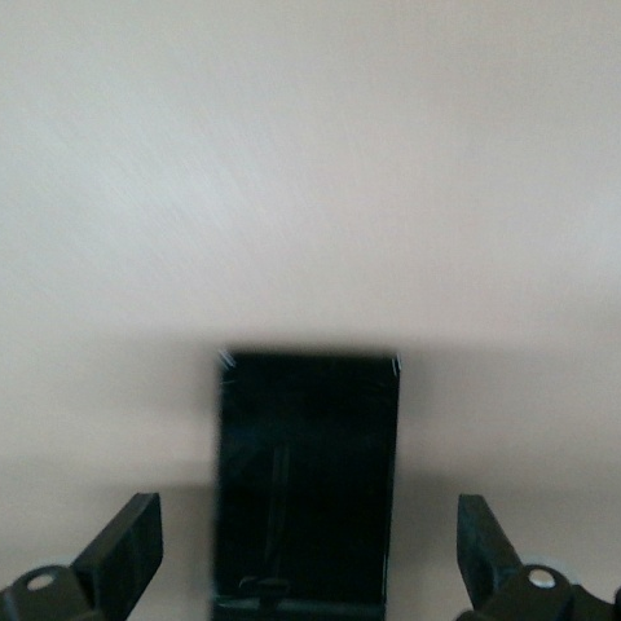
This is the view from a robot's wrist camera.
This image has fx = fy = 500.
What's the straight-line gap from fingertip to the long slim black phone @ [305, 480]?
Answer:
About 1.6 centimetres
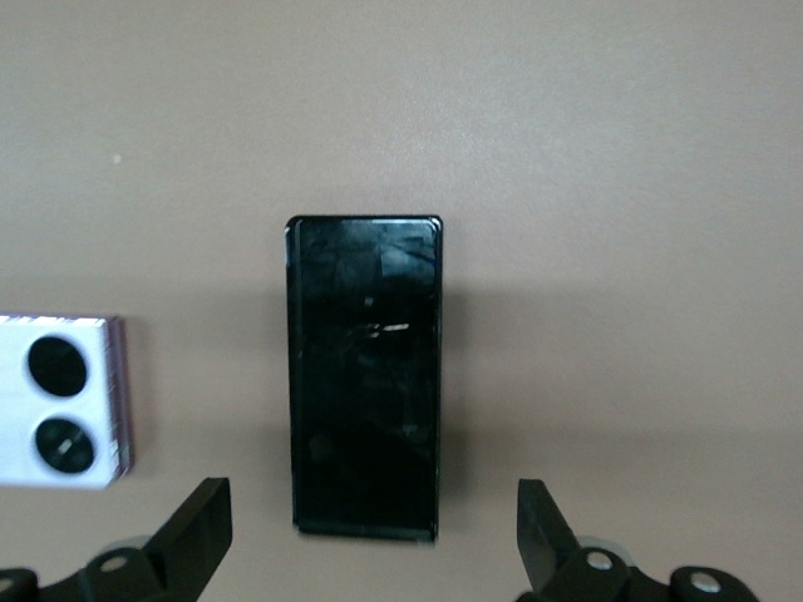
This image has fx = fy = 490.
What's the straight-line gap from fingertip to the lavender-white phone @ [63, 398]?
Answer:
About 16.8 centimetres
